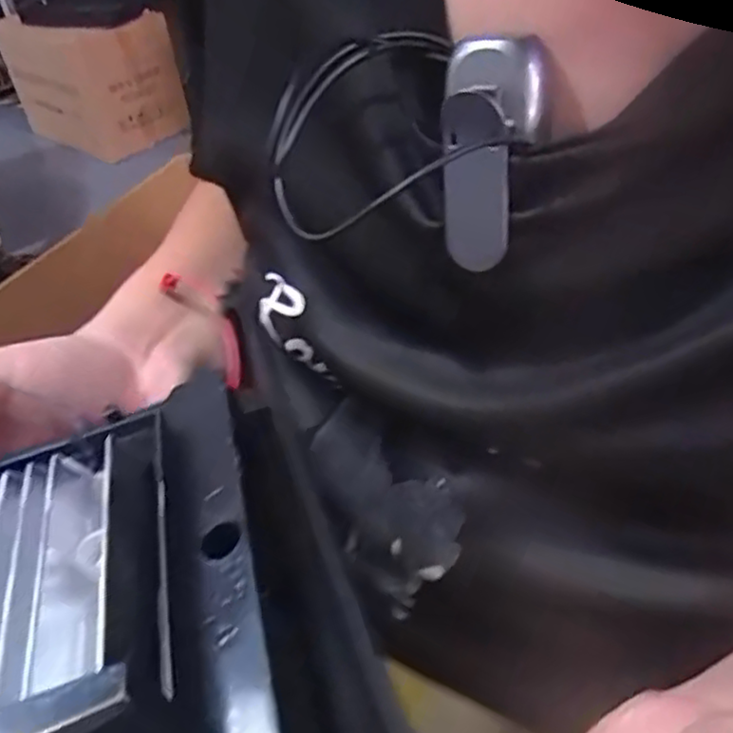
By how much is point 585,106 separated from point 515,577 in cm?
16.1

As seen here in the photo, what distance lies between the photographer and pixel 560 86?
0.17m

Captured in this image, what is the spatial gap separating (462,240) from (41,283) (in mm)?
781

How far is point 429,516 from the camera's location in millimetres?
260

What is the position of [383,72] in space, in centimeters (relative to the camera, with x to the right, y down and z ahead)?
(0.5, -8.1, 19.1)

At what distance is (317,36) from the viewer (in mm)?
205

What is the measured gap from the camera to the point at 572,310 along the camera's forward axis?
0.19 metres

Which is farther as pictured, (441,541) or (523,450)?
(441,541)

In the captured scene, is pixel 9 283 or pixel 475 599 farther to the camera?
pixel 9 283

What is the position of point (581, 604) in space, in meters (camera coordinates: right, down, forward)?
(0.075, 0.083, 0.241)

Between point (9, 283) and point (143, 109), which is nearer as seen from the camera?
point (9, 283)

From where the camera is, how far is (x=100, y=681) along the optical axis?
0.12 m

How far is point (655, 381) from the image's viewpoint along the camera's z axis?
18.6 cm

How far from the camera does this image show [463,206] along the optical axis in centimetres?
17.8

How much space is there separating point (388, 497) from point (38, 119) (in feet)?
8.74

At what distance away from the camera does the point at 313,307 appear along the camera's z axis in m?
0.26

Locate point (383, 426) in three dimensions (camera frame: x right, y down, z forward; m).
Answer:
(0.007, 0.024, 0.280)

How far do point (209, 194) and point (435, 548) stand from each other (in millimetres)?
259

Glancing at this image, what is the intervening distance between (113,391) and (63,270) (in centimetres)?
67.4

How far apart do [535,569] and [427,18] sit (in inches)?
7.13

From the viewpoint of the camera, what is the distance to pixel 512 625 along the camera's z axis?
9.80 inches

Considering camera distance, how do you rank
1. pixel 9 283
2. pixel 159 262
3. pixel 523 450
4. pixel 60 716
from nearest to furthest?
pixel 60 716 → pixel 523 450 → pixel 159 262 → pixel 9 283

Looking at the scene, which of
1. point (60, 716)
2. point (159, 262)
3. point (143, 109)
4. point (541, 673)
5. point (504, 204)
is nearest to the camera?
point (60, 716)
